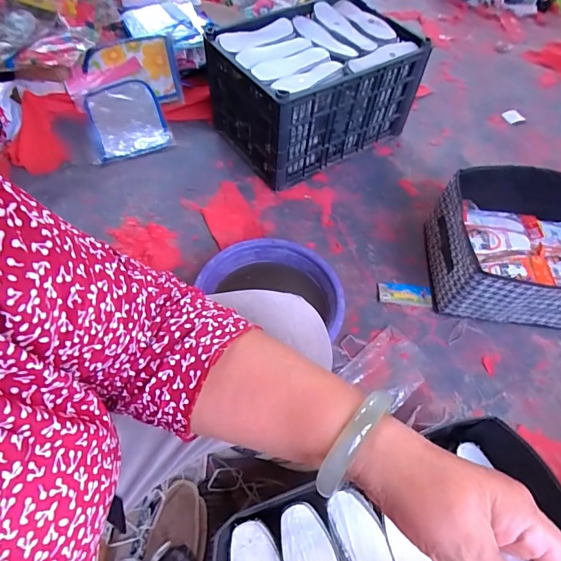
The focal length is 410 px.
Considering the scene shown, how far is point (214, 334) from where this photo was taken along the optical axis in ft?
0.98

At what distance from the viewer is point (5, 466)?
0.20 metres

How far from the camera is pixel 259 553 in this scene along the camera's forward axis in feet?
1.85

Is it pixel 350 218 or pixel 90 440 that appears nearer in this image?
pixel 90 440

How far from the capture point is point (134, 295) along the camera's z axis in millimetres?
289

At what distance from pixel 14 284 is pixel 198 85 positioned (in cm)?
132.2

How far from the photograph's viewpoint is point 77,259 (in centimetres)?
24.6

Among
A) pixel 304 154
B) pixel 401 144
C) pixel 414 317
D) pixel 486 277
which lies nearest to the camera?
pixel 486 277

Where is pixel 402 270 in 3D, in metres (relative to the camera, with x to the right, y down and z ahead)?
(0.291, -0.023, 0.986)

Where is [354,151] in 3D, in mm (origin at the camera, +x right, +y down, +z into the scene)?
(219, -381, 1214)

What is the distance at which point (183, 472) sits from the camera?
0.72 meters

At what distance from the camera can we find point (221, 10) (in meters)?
1.64

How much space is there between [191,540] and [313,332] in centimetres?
50.1

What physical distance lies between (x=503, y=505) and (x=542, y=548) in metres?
0.03

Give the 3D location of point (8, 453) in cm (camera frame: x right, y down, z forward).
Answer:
(-13.1, 8.3, 19.9)

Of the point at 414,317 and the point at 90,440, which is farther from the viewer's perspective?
the point at 414,317

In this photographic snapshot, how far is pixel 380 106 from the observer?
1121 millimetres

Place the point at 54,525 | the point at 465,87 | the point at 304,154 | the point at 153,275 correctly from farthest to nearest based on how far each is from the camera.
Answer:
the point at 465,87 → the point at 304,154 → the point at 153,275 → the point at 54,525

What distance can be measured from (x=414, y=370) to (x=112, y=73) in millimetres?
1262

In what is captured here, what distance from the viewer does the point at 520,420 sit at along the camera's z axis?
2.701 ft

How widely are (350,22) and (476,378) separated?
38.18 inches

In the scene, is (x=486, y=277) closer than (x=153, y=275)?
No

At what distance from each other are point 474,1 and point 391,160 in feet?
3.77
